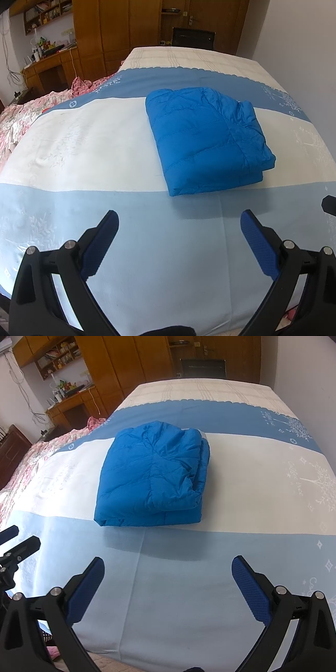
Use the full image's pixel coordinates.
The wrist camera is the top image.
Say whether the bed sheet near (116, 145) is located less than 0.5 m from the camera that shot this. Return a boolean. true
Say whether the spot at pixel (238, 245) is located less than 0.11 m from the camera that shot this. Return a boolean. false
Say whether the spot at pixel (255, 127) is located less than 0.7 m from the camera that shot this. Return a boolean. true
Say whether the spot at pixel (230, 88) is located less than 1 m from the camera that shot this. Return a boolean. true
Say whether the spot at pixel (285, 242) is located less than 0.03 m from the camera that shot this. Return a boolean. false
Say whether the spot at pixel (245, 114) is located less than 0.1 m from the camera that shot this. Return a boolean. false
